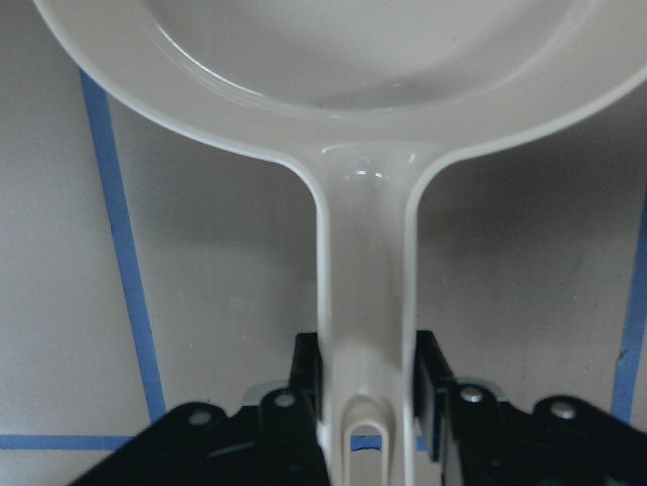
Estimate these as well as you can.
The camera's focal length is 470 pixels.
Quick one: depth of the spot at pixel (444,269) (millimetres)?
215mm
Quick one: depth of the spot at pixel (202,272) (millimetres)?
221mm
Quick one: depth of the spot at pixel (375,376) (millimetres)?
166mm
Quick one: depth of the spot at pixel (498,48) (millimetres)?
182mm
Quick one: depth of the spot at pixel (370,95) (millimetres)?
189mm
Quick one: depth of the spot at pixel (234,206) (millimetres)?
210mm
